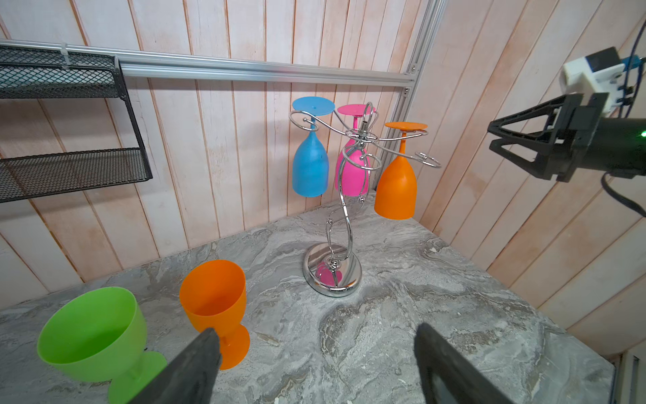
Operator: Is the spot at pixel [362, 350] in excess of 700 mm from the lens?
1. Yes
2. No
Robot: 2.
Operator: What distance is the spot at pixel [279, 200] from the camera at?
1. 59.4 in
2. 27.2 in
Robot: 2.
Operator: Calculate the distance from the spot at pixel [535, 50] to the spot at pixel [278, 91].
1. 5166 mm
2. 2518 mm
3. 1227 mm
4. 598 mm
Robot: 4.
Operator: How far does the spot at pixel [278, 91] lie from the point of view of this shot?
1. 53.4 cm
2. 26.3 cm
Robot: 1.
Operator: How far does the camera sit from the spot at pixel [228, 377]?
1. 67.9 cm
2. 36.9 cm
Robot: 2.
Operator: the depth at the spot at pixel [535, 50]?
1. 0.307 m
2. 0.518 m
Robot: 2.
